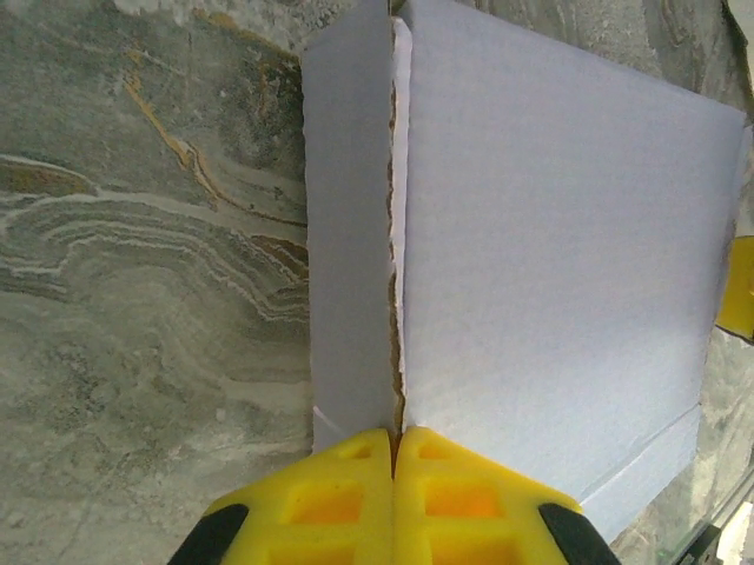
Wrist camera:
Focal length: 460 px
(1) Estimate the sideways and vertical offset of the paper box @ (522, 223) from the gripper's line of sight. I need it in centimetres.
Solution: right: 2.9 centimeters, up: 4.0 centimeters
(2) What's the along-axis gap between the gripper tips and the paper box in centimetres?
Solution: approx. 3.0 centimeters
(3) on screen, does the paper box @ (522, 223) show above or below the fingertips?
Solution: above
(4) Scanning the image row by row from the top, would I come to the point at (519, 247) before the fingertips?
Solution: yes
